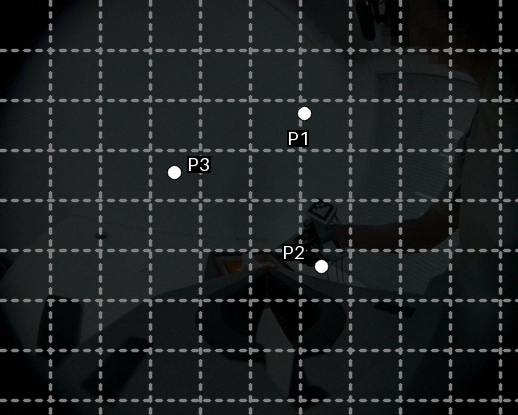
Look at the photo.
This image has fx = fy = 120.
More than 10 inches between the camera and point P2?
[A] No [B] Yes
B
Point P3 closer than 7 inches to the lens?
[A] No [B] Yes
A
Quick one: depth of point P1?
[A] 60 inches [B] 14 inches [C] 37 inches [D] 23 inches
D
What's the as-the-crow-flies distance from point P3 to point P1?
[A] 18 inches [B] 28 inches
B
